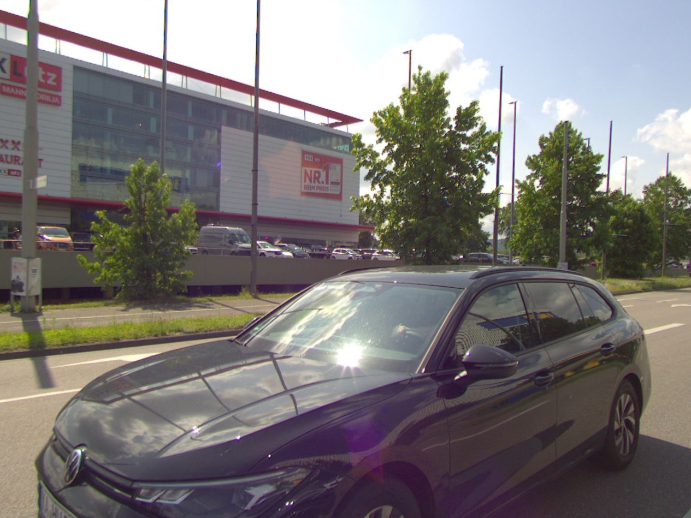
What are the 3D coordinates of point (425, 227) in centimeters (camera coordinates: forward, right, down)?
(2510, 355, -134)

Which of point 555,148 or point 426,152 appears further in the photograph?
point 555,148

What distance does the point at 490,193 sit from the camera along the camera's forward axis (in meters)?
24.6

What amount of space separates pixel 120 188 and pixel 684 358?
554 inches

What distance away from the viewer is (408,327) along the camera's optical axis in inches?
167

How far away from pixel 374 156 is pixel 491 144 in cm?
553

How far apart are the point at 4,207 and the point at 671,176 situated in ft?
241

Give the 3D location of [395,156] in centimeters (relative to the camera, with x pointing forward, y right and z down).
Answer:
(2619, 229, -468)

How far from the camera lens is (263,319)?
147 inches

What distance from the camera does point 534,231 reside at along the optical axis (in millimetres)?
38460

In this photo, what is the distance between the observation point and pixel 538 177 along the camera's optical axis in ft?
131

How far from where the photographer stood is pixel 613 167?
42117 millimetres

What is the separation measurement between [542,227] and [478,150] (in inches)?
493

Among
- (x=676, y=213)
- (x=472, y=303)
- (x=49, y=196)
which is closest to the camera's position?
(x=472, y=303)

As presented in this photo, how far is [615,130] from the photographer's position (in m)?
42.1

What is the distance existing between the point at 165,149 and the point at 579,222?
29310mm

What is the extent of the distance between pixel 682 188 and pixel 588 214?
26475 millimetres

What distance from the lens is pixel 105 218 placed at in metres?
15.7

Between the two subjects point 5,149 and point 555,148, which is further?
point 5,149

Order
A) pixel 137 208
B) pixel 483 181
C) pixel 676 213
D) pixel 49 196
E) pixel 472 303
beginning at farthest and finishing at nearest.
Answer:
pixel 49 196
pixel 676 213
pixel 483 181
pixel 137 208
pixel 472 303

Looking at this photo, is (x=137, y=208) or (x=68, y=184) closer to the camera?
(x=137, y=208)

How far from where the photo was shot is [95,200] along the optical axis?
65.1 m

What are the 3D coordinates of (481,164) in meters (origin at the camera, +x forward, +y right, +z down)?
(26.90, 6.43, -4.36)
